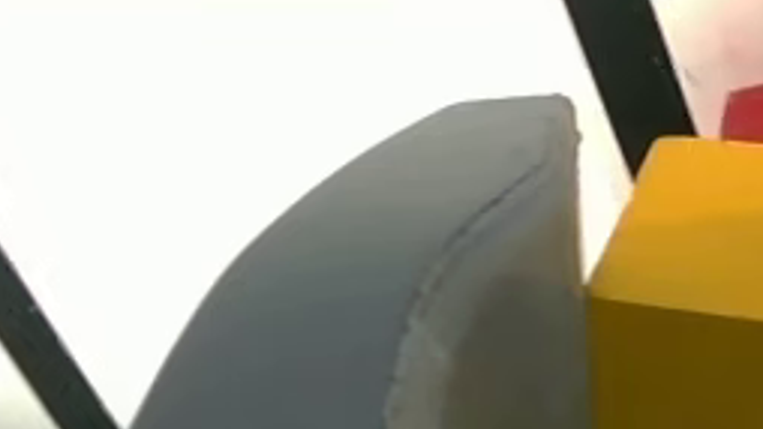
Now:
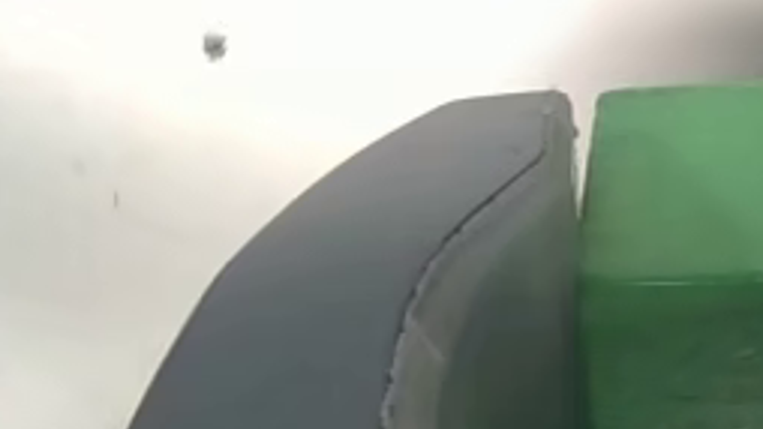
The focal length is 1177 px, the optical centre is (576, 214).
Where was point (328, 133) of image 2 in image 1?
out of view
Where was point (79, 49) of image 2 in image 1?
out of view
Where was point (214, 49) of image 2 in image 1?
out of view
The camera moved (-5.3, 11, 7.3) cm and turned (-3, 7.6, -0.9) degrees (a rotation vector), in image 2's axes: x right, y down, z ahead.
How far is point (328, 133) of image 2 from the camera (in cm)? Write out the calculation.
Same point in image 1: out of view, so can't triangulate
Depth ≈ 26.8 cm
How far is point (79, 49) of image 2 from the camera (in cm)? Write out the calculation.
Same point in image 1: out of view, so can't triangulate
Depth ≈ 26.2 cm
